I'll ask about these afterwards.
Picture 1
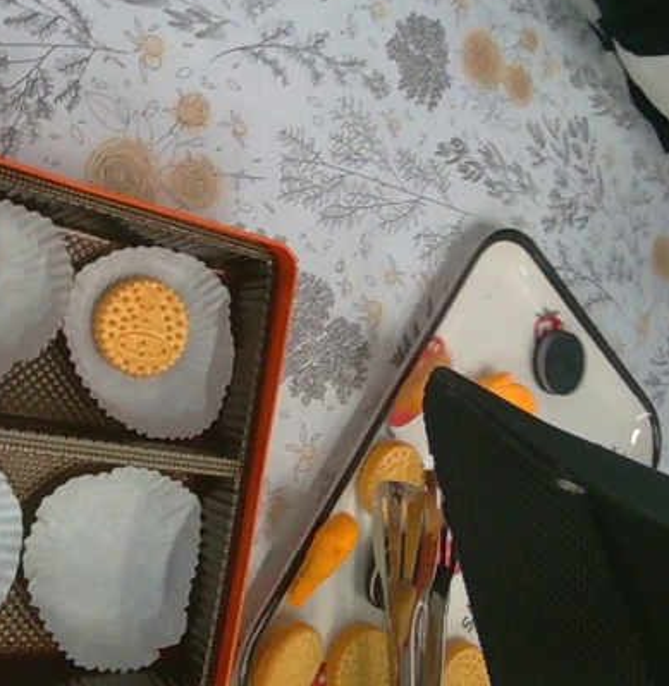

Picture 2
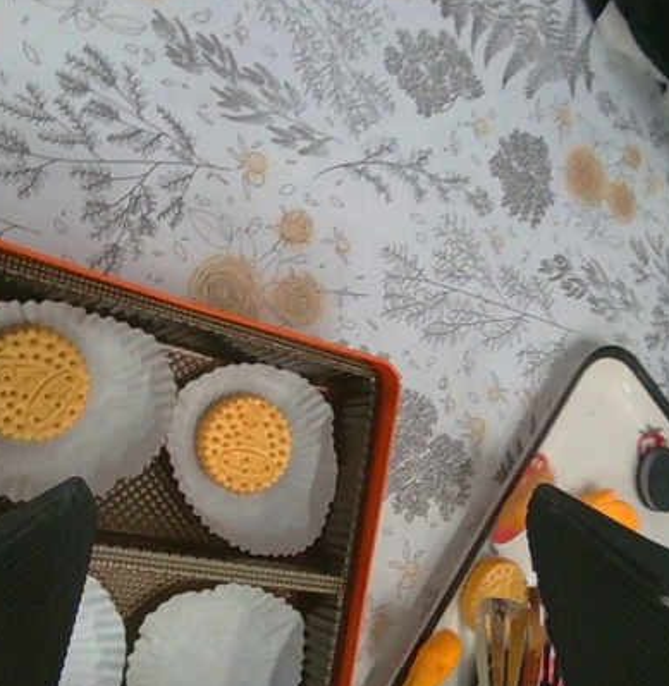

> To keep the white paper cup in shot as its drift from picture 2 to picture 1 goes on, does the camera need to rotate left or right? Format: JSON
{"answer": "left"}
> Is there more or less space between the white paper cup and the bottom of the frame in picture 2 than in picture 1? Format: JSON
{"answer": "less"}
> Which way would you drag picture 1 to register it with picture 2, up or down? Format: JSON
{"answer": "down"}
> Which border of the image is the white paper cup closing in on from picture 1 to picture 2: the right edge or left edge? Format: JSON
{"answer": "right edge"}
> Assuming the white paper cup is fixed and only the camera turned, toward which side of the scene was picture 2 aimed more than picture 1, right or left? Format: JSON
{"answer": "left"}
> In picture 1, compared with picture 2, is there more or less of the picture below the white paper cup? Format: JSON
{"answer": "more"}
